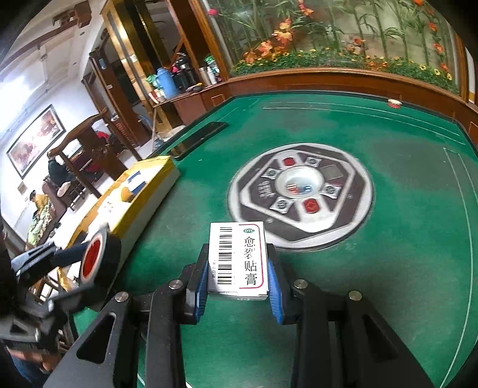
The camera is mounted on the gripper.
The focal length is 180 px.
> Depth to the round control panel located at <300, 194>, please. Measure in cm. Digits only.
21
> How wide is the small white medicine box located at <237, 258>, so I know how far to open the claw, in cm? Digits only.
3
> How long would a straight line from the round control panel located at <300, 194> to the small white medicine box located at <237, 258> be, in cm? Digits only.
14
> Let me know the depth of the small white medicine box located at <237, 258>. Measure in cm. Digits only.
10
